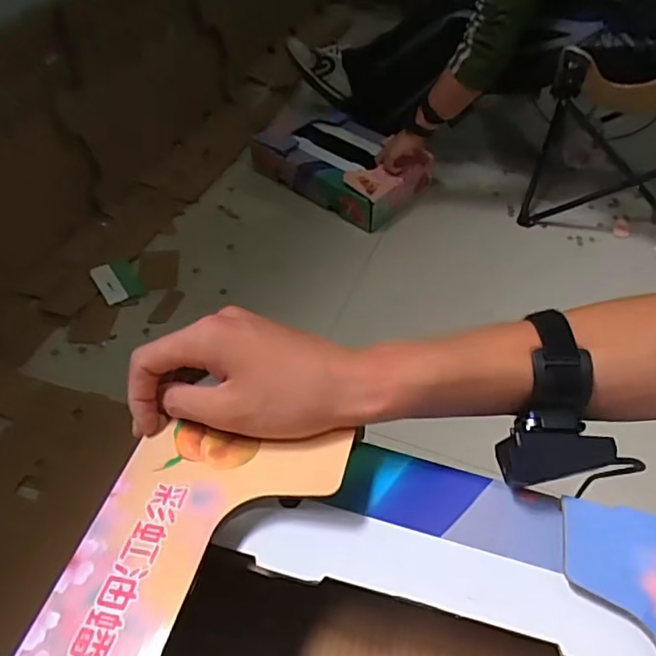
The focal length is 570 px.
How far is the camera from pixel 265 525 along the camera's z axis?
33.6cm

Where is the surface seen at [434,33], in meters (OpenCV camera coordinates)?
(0.243, -0.673, 1.265)

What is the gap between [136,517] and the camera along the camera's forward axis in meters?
0.324

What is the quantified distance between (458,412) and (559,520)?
0.094m

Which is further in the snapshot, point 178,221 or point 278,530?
point 178,221

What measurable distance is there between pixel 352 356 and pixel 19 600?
0.750m

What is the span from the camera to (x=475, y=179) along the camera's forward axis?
1.465 meters

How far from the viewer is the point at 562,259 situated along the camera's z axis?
1.346 metres

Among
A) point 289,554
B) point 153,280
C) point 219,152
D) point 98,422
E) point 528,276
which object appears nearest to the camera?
point 289,554

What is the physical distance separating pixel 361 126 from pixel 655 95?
695 millimetres

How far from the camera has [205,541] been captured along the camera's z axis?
308 mm

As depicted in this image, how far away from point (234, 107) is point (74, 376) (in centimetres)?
91.4

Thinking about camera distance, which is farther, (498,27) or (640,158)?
(640,158)

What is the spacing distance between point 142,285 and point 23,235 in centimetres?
28.2

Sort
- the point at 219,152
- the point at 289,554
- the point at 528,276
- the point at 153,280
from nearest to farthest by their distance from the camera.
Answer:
the point at 289,554
the point at 153,280
the point at 528,276
the point at 219,152

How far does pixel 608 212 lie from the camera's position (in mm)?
1425

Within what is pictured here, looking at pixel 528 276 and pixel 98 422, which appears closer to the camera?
pixel 98 422

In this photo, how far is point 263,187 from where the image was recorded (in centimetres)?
144.4

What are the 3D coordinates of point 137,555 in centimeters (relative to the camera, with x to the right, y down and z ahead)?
(-9.9, 11.9, 30.8)

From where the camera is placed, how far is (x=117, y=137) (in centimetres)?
136.1

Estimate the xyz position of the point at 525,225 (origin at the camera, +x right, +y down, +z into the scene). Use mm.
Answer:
(493, -256, 1378)

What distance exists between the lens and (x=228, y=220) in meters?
1.366

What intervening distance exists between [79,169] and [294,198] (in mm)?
476
